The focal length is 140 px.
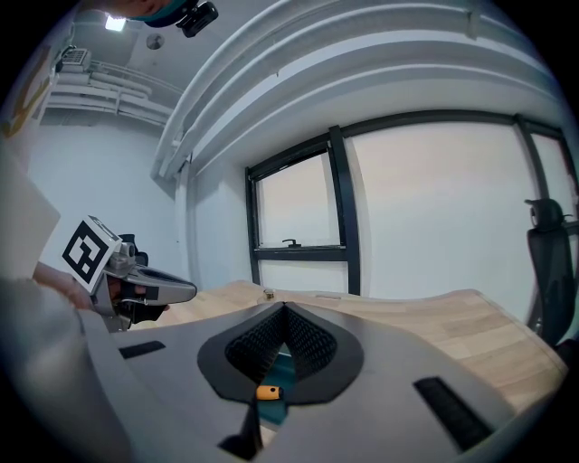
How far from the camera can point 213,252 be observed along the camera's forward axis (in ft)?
3.65

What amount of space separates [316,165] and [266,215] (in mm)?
575

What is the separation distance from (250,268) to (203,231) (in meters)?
0.60

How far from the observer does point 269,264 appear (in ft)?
3.74

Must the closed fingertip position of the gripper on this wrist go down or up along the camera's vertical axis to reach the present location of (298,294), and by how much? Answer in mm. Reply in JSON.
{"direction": "down", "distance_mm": 241}

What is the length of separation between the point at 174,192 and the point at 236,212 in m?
1.00

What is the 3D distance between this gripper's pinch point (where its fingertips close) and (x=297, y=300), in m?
0.50

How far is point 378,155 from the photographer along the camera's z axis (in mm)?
705

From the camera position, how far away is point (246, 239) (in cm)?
115.4

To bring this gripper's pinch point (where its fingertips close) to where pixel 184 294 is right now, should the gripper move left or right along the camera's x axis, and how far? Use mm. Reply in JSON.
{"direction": "left", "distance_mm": 137}

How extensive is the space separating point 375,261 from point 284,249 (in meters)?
0.64

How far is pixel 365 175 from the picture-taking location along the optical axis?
0.76 m

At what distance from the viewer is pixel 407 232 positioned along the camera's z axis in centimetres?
64.1

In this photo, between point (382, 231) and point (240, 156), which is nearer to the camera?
point (382, 231)

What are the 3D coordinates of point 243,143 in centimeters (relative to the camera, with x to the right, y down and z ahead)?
(-34.3, -66.5, 88.9)

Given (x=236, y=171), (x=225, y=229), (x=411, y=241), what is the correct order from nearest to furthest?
1. (x=411, y=241)
2. (x=225, y=229)
3. (x=236, y=171)

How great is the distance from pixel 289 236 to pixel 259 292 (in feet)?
1.65

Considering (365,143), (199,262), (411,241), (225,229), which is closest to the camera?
(411,241)

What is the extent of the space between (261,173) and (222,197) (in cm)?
38.7

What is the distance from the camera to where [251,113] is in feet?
2.50

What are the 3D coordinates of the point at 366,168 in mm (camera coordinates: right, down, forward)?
(487, -402, 752)

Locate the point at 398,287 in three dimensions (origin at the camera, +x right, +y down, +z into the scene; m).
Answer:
(0.654, 0.331, 0.663)

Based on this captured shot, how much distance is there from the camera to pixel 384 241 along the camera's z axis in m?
0.71

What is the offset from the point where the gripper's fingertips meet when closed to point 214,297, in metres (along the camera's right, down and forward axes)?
(-0.369, 0.273, 0.493)

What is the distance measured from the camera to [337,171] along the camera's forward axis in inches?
30.60

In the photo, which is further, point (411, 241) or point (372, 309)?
point (411, 241)
